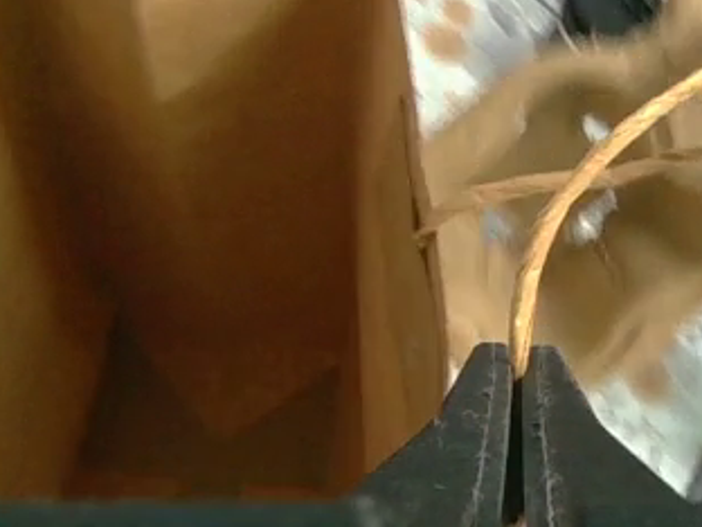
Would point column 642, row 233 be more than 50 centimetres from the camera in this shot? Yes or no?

No.

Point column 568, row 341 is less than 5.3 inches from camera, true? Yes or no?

No.

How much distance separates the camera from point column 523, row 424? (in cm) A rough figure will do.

Point column 523, row 424 sits about 11 centimetres away.

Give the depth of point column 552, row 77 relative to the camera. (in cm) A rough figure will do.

It's 26 centimetres away.

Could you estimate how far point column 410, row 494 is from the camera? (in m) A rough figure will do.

Roughly 0.09 metres.

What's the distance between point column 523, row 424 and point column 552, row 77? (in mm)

Close to 164 millimetres.

